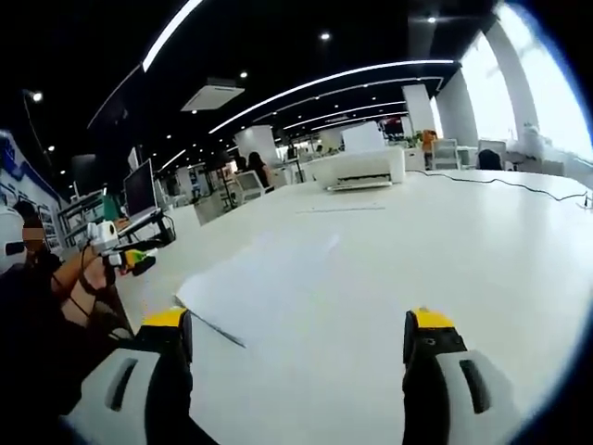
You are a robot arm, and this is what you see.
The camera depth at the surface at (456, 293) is 16.2 cm.
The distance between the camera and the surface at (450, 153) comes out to 210.0 cm.
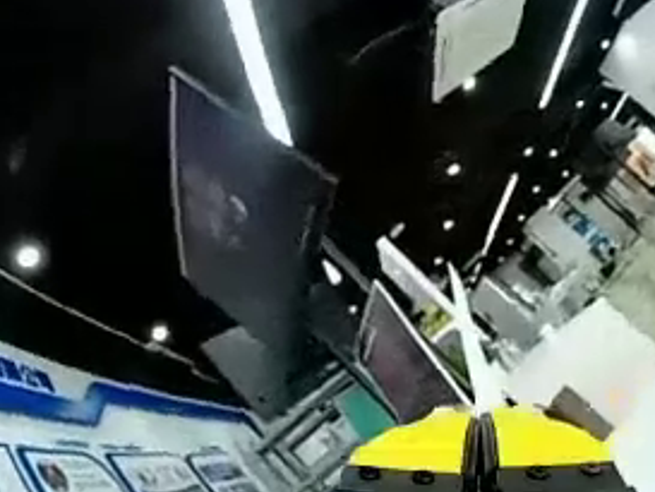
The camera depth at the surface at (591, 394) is 175.5 cm.
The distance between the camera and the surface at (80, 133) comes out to 239.1 cm.
